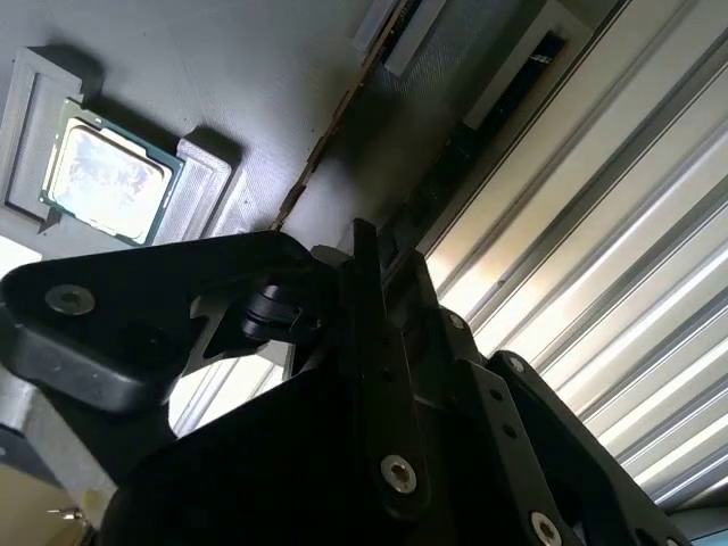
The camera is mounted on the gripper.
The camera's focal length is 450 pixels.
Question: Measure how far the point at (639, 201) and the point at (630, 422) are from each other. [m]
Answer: Approx. 0.118 metres

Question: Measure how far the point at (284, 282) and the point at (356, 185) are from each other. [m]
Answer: Approx. 0.058 metres

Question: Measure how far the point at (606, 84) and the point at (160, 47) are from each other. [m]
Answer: Approx. 0.140 metres

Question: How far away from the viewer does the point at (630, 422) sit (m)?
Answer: Approx. 0.219 metres

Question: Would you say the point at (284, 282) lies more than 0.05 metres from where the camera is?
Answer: Yep

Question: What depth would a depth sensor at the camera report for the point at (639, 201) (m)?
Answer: Approx. 0.165 metres

